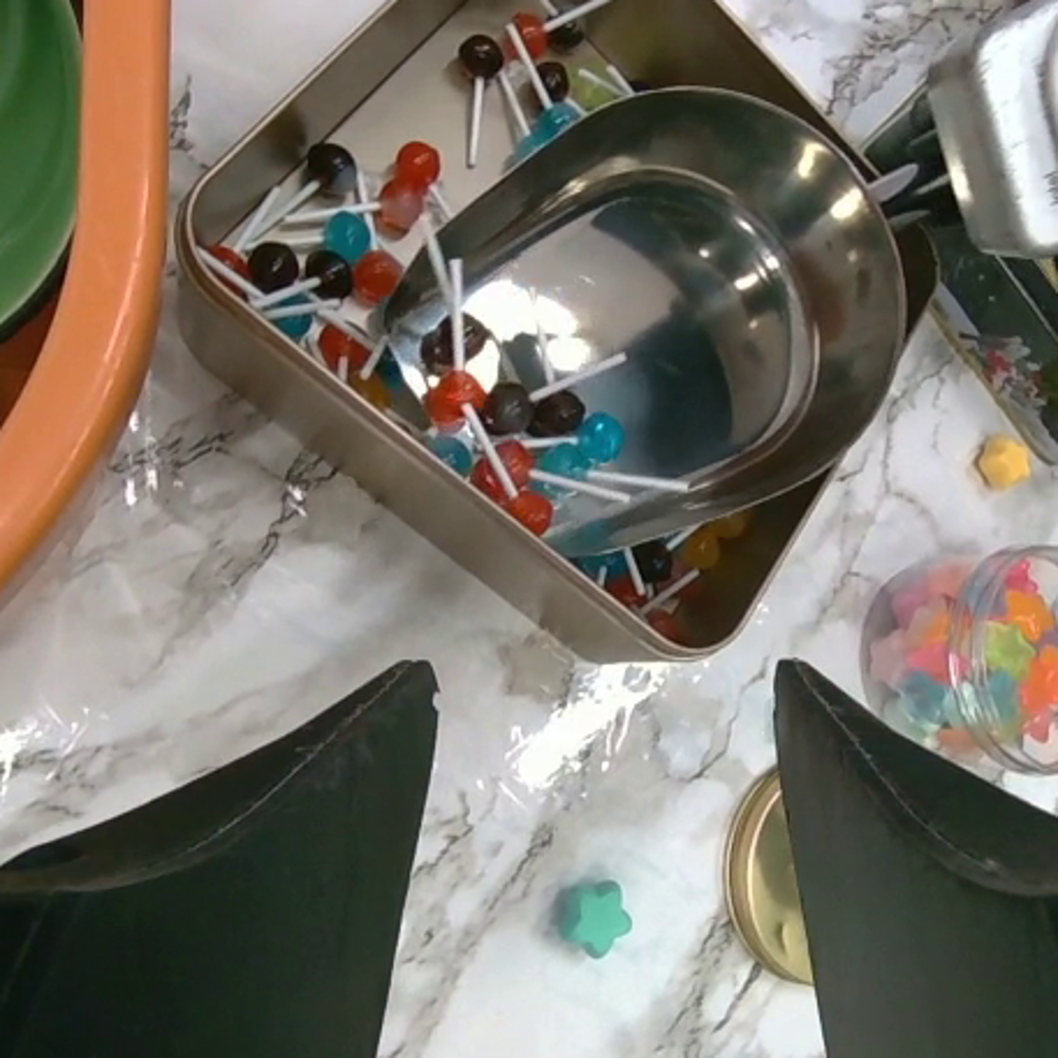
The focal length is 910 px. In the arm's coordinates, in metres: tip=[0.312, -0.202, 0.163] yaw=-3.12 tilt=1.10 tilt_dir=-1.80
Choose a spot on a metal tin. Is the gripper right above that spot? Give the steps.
Metal tin: at (762, 897)
Spot straight below the gripper: (413, 701)
Offset right in the picture ≈ 0.121 m
Offset up in the picture ≈ -0.067 m
Picture right, in the arm's axes = (cos(yaw), sin(yaw)) = (cos(-3.12), sin(-3.12)) = (-1.000, -0.022)
Picture up, in the arm's axes = (-sin(yaw), cos(yaw)) = (0.022, -1.000)
Move = offset right × picture right + offset up × picture up = 0.121 × (-1.000, -0.022) + (-0.067) × (0.022, -1.000) = (-0.122, 0.064) m
New position = tip + move = (0.312, -0.202) + (-0.122, 0.064) = (0.190, -0.138) m
Length of the move = √((-0.122)² + 0.064²) = 0.138 m
Lined up (within 0.02 m)? 0.138 ≥ 0.02, so no
